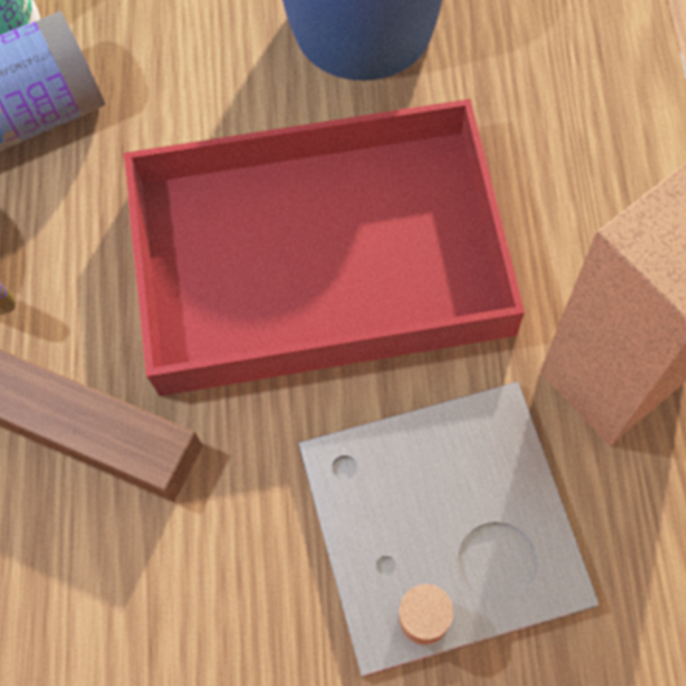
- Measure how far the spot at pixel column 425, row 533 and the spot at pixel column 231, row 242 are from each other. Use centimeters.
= 19.2
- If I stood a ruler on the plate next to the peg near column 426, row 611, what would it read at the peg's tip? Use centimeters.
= 2.6
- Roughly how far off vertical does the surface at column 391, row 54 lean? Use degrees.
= 7
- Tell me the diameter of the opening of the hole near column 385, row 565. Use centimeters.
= 1.0
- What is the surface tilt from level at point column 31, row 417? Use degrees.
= 0
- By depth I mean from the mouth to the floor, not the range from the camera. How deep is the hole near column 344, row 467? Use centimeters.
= 0.4
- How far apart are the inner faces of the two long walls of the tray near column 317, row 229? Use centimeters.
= 12.3
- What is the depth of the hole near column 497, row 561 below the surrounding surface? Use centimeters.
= 0.4
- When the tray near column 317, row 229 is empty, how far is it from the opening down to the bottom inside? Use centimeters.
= 2.7
